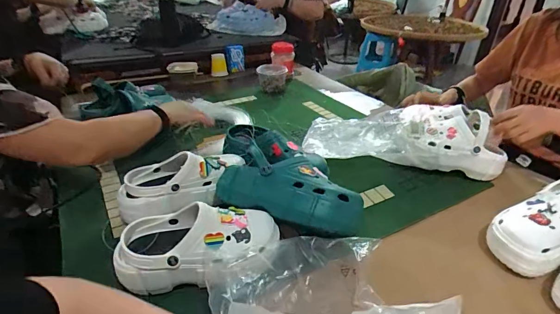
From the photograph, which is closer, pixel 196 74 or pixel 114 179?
pixel 114 179

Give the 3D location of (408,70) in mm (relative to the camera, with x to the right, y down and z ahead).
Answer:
(534, -359, 1480)

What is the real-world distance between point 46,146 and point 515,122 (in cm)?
91.1

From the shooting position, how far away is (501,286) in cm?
56.9

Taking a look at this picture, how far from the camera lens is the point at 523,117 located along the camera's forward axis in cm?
73.5

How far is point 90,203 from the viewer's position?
2.335 ft

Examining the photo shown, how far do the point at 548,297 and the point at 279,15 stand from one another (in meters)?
1.586

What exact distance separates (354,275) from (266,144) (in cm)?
30.8

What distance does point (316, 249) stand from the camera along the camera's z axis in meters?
0.548

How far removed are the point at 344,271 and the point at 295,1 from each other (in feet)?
4.850

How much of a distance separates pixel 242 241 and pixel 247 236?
12 mm

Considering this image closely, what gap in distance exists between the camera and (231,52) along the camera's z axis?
1.391 meters

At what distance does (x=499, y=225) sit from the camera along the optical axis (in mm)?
602

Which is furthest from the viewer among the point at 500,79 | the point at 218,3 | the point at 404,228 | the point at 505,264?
the point at 218,3

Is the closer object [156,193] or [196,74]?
[156,193]

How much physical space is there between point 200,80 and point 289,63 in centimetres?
34.9

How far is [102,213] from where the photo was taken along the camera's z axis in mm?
705

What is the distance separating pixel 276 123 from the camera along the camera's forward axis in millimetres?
1032

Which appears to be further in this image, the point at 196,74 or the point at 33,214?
the point at 196,74

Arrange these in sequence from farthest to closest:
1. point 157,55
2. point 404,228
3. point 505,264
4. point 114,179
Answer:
point 157,55, point 114,179, point 404,228, point 505,264

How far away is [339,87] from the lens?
132.3 cm

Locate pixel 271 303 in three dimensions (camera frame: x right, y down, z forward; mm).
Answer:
(-12, 216, 524)

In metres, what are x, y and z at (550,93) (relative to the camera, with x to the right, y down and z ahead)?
(0.631, -0.147, 0.829)
